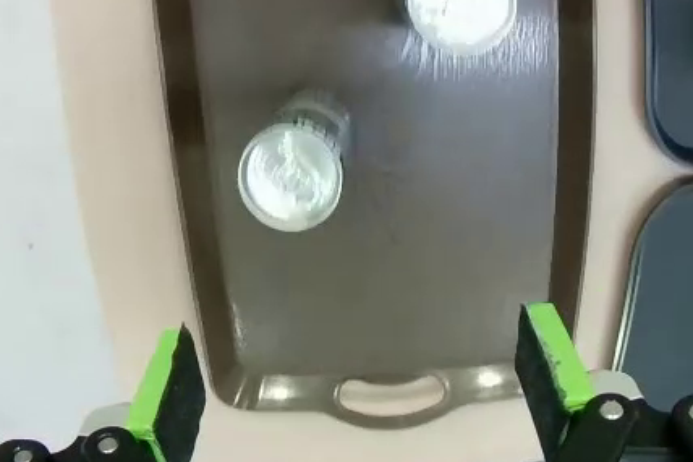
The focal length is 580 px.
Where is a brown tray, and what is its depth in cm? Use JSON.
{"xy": [457, 226], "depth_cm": 41.5}
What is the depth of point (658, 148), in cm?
39.0
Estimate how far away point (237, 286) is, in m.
0.439
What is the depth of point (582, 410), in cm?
9.7
